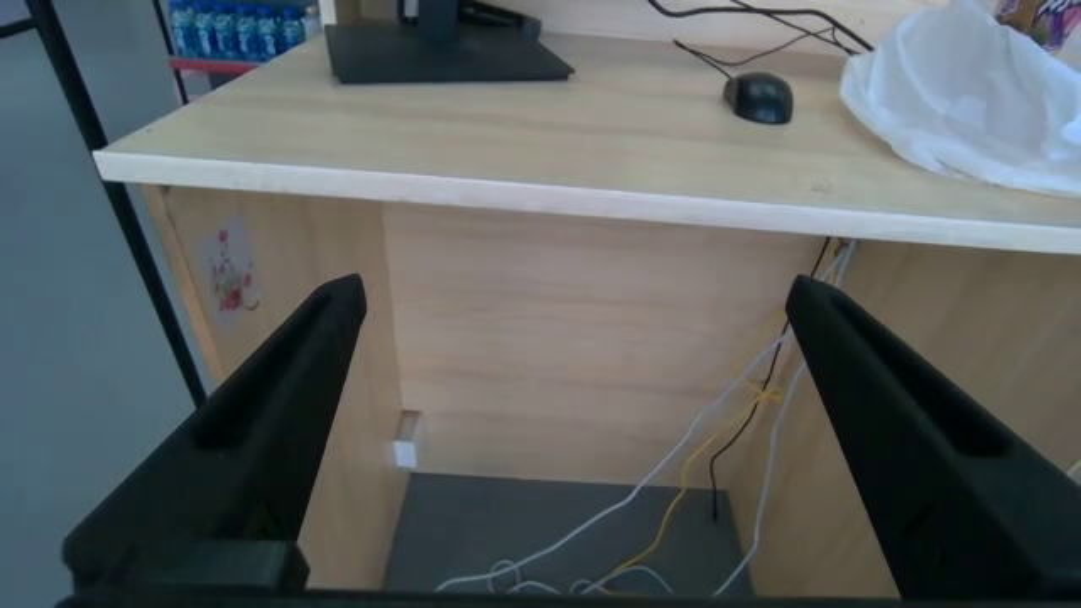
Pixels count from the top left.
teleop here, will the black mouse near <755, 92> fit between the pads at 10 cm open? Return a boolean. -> true
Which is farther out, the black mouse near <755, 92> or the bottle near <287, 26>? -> the bottle
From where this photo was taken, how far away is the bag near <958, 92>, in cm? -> 38.5 cm
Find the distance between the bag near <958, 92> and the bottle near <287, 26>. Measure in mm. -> 1295 mm
